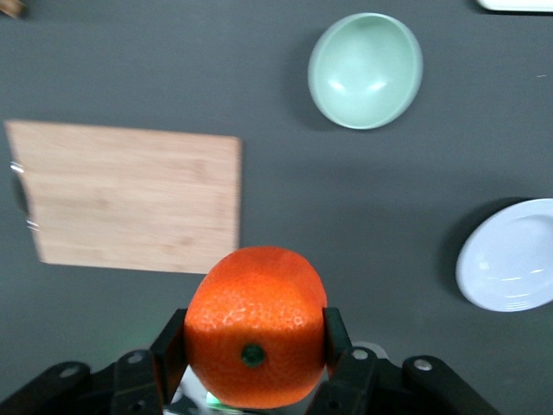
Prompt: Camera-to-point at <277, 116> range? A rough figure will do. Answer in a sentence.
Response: The range from the camera to the point at <277, 116> is 49 centimetres.

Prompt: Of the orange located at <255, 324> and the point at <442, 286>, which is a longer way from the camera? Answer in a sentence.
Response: Between the orange located at <255, 324> and the point at <442, 286>, the more distant from the lens is the point at <442, 286>.

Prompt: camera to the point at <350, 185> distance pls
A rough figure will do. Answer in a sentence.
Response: Along the camera's viewing axis, the point at <350, 185> is 53 centimetres out.

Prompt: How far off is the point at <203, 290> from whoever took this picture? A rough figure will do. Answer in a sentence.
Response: The distance from the camera to the point at <203, 290> is 14 centimetres.

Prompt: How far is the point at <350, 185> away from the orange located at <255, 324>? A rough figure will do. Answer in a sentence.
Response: In the real scene, the point at <350, 185> and the orange located at <255, 324> are separated by 43 centimetres, point to point.

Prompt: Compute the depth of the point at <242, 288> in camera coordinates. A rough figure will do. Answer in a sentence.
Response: Looking through the camera, the point at <242, 288> is about 14 centimetres away.

